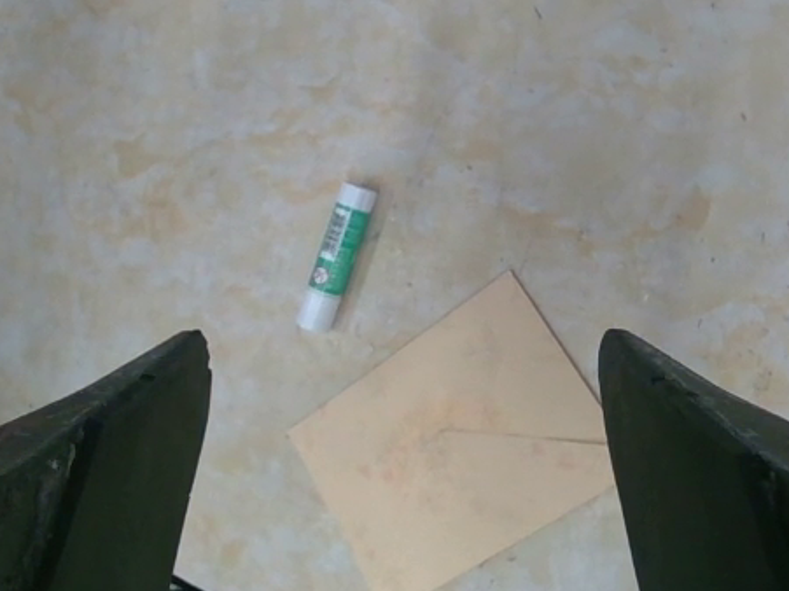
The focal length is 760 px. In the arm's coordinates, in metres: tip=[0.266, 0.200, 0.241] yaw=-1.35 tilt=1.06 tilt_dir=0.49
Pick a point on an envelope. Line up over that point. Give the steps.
Envelope: at (452, 451)
Where the gripper would land: (623, 341)
Gap right in the image ≈ -0.087 m
Gap up in the image ≈ -0.056 m
Image right, in the arm's axes = (cos(yaw), sin(yaw)) = (cos(-1.35), sin(-1.35)) = (0.219, -0.976)
Image up, in the arm's axes = (-sin(yaw), cos(yaw)) = (0.976, 0.219)
Move = gap right * image right + gap up * image up = -0.087 * (0.219, -0.976) + (-0.056) * (0.976, 0.219) = (-0.074, 0.073) m
Goal = tip + move = (0.266, 0.200) + (-0.074, 0.073) = (0.192, 0.273) m
Length of the move = sqrt((-0.074)^2 + 0.073^2) = 0.104 m
Lined up before moving (within 0.02 m)? 0.104 >= 0.02, so no
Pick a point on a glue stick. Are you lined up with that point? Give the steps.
Glue stick: at (354, 203)
Where the gripper would land: (623, 341)
Gap right in the image ≈ -0.134 m
Gap up in the image ≈ 0.072 m
Image right, in the arm's axes = (cos(yaw), sin(yaw)) = (cos(-1.35), sin(-1.35)) = (0.219, -0.976)
Image up, in the arm's axes = (-sin(yaw), cos(yaw)) = (0.976, 0.219)
Move = gap right * image right + gap up * image up = -0.134 * (0.219, -0.976) + 0.072 * (0.976, 0.219) = (0.041, 0.147) m
Goal = tip + move = (0.266, 0.200) + (0.041, 0.147) = (0.307, 0.347) m
Length of the move = sqrt(0.041^2 + 0.147^2) = 0.153 m
Lined up (within 0.02 m)? 0.153 >= 0.02, so no
